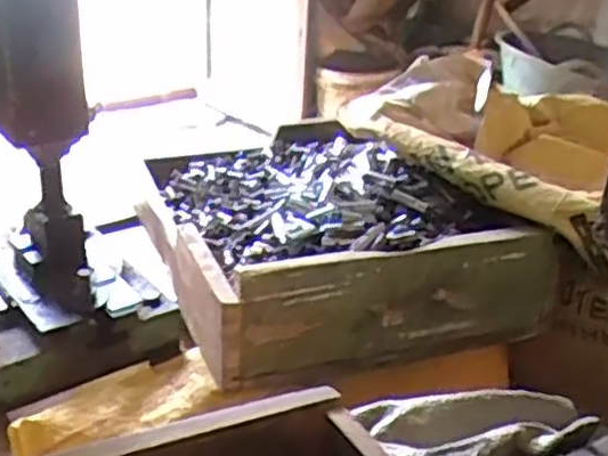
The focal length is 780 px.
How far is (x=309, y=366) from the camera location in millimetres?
706

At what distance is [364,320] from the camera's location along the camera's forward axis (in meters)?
0.706

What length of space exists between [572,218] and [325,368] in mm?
268

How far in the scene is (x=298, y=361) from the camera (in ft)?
2.292

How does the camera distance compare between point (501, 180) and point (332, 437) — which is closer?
point (332, 437)

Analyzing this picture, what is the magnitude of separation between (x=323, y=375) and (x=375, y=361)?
0.053 metres

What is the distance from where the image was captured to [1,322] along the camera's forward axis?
68.8 centimetres

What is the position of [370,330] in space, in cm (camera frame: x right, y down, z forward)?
(6.0, 9.3, 71.3)

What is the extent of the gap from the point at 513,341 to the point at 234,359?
0.970 ft

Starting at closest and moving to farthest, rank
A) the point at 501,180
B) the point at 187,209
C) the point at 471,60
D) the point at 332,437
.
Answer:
the point at 332,437 < the point at 501,180 < the point at 187,209 < the point at 471,60

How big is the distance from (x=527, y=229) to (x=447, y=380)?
0.166m

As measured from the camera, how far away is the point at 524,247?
0.743 meters

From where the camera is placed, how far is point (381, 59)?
8.281 ft

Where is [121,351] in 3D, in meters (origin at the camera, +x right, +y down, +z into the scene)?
(-0.171, 0.116, 0.726)

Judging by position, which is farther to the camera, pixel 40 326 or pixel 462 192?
pixel 462 192

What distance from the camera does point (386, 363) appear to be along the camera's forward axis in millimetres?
740

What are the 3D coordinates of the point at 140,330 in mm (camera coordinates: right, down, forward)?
(-154, 96, 730)

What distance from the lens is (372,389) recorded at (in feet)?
2.448

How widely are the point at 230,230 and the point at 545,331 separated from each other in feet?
1.099

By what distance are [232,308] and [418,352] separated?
20.4 centimetres

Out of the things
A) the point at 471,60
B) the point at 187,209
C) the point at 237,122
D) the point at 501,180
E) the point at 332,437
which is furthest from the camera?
the point at 237,122

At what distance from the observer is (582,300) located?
740 millimetres

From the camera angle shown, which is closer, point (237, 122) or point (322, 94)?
point (322, 94)
